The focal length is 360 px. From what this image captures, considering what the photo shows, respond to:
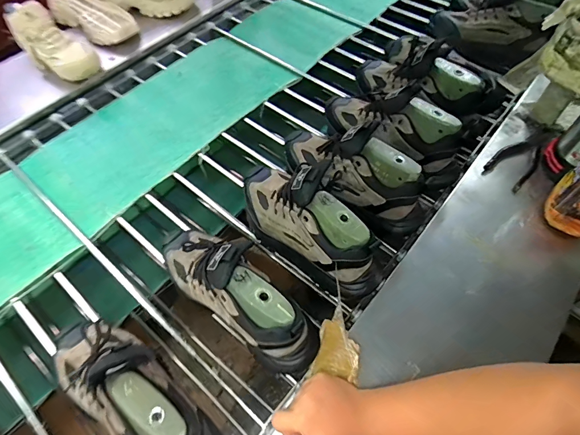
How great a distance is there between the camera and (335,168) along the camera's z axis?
2.111 feet

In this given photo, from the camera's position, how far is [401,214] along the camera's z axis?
1.979ft

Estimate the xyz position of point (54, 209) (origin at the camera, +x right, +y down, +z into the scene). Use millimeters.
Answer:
(-470, -15, 721)

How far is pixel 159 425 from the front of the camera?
0.383m

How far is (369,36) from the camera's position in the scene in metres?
1.086

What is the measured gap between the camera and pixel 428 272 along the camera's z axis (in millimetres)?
595

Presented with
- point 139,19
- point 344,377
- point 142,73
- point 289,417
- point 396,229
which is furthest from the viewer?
point 139,19

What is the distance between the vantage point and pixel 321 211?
0.528m

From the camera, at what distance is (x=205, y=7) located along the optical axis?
1100mm

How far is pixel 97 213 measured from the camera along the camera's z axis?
0.712 m

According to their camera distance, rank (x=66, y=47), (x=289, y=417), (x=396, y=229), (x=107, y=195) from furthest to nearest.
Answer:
(x=66, y=47)
(x=107, y=195)
(x=396, y=229)
(x=289, y=417)

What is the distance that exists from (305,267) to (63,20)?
1.037 metres

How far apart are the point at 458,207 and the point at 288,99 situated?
49.3 centimetres

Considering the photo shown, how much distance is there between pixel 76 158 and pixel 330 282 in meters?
0.622

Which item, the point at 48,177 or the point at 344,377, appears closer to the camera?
the point at 344,377

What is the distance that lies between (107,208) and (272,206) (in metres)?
0.349

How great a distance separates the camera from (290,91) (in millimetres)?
921

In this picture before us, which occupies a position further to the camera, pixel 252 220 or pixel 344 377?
pixel 252 220

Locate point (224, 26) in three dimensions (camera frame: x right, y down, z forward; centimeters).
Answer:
(-20.2, -59.2, 111.6)

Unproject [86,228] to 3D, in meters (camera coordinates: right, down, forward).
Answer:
(-0.394, 0.021, 0.697)

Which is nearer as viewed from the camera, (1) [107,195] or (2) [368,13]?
(1) [107,195]

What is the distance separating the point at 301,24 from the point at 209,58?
32.5 centimetres

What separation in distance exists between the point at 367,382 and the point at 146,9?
1139 mm
